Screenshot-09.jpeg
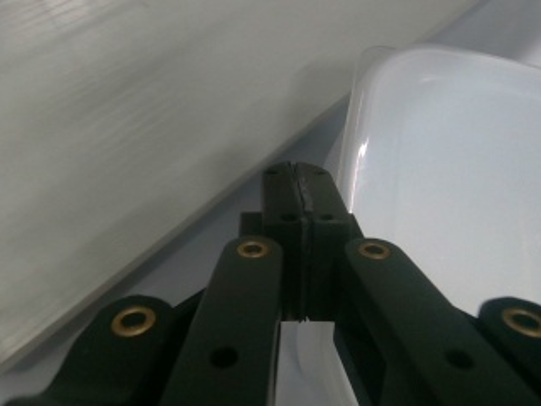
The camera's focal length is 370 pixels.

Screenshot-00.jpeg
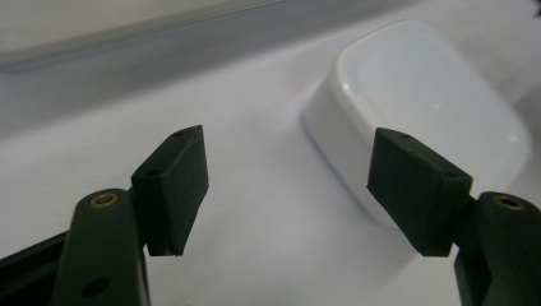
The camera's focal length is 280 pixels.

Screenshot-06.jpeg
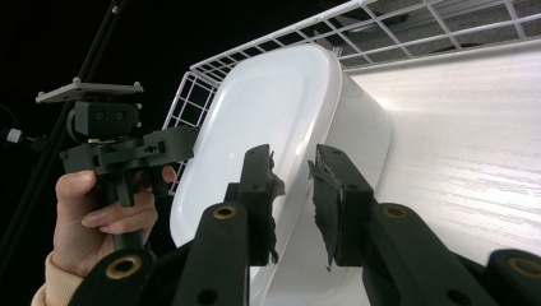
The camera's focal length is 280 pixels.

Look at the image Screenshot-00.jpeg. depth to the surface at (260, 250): 16.9 cm
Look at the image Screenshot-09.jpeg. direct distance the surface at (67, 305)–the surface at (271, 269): 8.8 cm
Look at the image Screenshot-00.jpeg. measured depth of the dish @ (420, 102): 16.5 cm
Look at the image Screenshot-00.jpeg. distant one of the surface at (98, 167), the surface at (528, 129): The surface at (528, 129)
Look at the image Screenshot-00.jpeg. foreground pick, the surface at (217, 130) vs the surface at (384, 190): The surface at (384, 190)
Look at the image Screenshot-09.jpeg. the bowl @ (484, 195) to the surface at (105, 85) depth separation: 2.4 cm
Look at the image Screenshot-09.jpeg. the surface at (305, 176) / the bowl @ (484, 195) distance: 11.3 cm
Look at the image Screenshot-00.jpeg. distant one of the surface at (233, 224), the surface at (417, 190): The surface at (233, 224)
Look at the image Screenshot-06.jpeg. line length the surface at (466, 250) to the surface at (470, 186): 6.2 cm
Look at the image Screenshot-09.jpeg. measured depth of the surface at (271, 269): 7.3 cm
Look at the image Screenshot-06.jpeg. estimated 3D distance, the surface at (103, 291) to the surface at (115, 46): 116.1 cm
